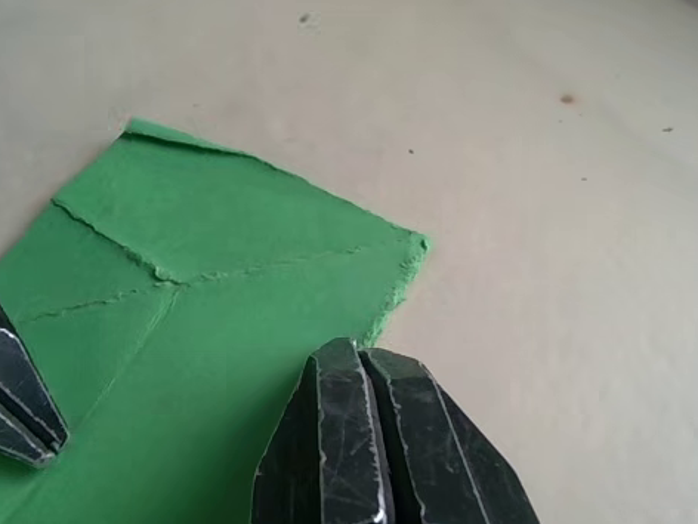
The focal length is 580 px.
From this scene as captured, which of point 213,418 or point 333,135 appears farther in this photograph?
point 333,135

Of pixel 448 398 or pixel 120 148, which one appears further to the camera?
pixel 120 148

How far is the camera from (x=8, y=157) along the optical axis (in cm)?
13.4

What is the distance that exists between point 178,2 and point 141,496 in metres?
0.14

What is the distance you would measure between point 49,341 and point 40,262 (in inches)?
0.78

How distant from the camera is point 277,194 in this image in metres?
0.13

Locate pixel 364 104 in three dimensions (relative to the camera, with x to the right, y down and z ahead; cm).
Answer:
(0.4, -3.8, 14.3)

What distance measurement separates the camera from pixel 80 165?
0.436ft

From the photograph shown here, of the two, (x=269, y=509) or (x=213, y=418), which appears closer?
(x=269, y=509)

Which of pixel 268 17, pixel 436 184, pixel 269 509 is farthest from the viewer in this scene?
pixel 268 17

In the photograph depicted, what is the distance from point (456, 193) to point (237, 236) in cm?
4.8

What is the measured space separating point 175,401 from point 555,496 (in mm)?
65

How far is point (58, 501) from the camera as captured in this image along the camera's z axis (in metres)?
0.09

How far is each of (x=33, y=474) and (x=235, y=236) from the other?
0.06 m

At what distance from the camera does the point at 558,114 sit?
0.14m

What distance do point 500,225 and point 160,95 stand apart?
90 mm

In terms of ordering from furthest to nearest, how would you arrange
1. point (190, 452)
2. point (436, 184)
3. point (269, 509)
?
point (436, 184), point (190, 452), point (269, 509)

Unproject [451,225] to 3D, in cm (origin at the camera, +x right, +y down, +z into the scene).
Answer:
(2.1, -0.7, 12.3)

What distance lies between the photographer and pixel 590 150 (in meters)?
0.13

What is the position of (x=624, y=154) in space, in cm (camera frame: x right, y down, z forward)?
(6.2, -2.4, 13.3)

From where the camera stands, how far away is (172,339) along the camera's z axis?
0.11m

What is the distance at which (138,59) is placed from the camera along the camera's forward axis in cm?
15.4

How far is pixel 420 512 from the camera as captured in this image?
5.8cm
